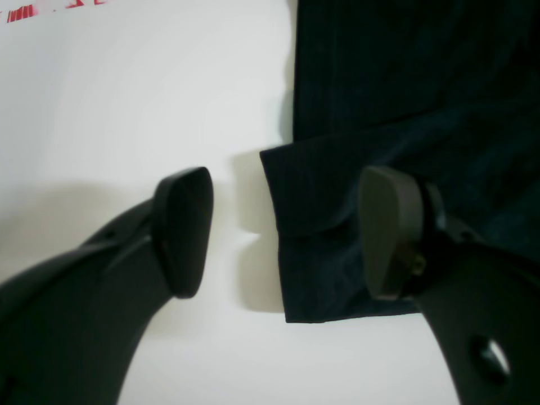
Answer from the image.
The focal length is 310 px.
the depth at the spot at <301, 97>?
17.1 cm
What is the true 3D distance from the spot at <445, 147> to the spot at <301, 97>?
8.5 cm
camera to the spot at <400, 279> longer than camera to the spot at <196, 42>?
no
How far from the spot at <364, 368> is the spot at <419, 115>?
14.9 cm
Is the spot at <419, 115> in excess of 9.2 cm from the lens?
yes
